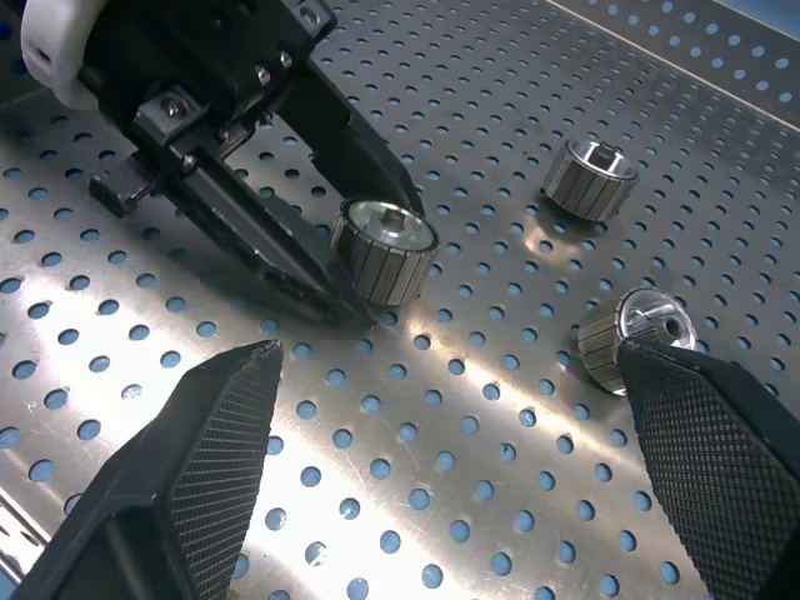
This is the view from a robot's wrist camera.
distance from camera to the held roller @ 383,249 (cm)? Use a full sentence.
The held roller @ 383,249 appears at a camera distance of 18.0cm.
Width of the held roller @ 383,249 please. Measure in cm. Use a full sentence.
For the held roller @ 383,249, the width is 3.8cm.
